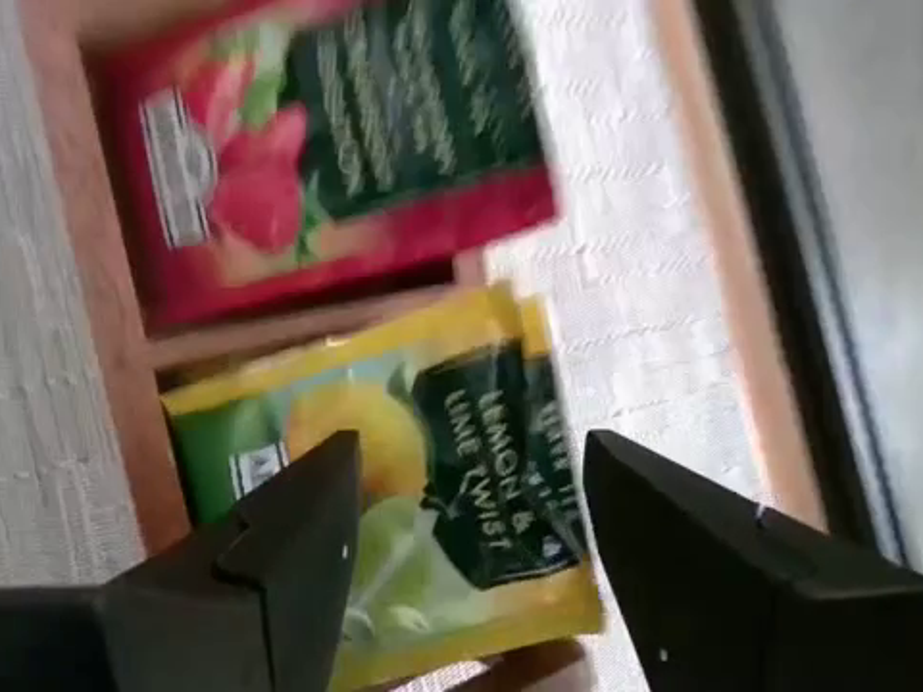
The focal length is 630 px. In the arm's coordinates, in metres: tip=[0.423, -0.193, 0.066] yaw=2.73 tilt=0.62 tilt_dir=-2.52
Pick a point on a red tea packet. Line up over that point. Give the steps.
Red tea packet: at (337, 133)
Going straight down, the gripper lands at: (459, 454)
Error right in the picture ≈ -0.024 m
Error up in the picture ≈ 0.065 m
Picture right, in the arm's axes = (cos(yaw), sin(yaw)) = (cos(2.73), sin(2.73)) = (-0.916, 0.400)
Picture up, in the arm's axes = (-sin(yaw), cos(yaw)) = (-0.400, -0.916)
Move = error right · picture right + error up · picture up = -0.024 · (-0.916, 0.400) + 0.065 · (-0.400, -0.916) = (-0.004, -0.069) m
Goal = tip + move = (0.423, -0.193) + (-0.004, -0.069) = (0.419, -0.262) m
Length of the move = √((-0.004)² + (-0.069)²) = 0.069 m
Already lined up (within 0.02 m)? 0.069 ≥ 0.02, so no
